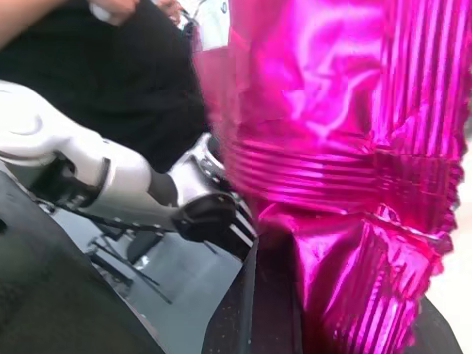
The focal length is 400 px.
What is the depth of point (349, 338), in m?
0.062
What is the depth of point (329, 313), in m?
0.064
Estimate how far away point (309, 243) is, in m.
0.067
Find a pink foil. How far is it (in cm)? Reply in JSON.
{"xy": [363, 263], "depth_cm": 6.3}
